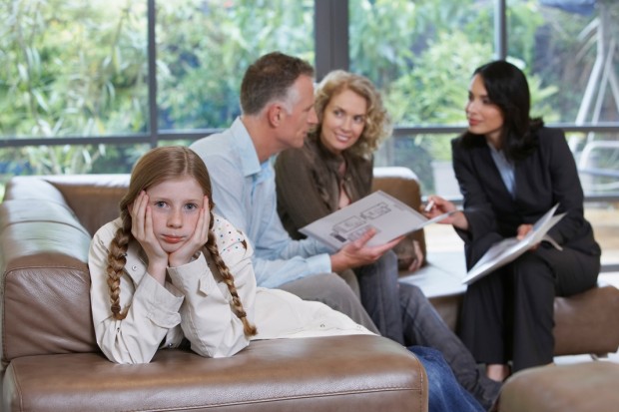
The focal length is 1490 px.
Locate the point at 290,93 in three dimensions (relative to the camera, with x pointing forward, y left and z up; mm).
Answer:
(4760, 62, 361)

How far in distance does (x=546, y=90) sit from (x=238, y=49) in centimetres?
183

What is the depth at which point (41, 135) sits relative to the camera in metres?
7.36

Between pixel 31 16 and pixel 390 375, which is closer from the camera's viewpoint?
pixel 390 375

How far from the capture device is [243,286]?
3.60 meters

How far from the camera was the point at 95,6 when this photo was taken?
7390 millimetres

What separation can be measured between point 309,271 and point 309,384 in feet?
4.48

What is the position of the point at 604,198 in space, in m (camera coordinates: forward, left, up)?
(8.36, -1.66, 0.04)

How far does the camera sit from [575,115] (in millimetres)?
8408

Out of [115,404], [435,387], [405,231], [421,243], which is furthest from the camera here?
[421,243]

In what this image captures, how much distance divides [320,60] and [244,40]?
0.41 meters

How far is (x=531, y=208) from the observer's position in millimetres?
5695

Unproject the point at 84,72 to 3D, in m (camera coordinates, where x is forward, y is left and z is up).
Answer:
(7.41, 1.12, 0.67)

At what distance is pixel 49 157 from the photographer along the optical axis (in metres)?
7.40

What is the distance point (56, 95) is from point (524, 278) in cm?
299

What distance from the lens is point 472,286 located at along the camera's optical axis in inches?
213

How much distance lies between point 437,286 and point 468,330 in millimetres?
252

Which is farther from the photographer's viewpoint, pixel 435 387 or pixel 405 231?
pixel 405 231

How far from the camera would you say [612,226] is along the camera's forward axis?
8446mm

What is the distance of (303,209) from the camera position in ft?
16.9

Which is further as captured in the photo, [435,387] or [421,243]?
[421,243]

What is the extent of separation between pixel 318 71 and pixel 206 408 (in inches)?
188

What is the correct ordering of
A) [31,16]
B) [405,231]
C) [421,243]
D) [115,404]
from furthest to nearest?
1. [31,16]
2. [421,243]
3. [405,231]
4. [115,404]
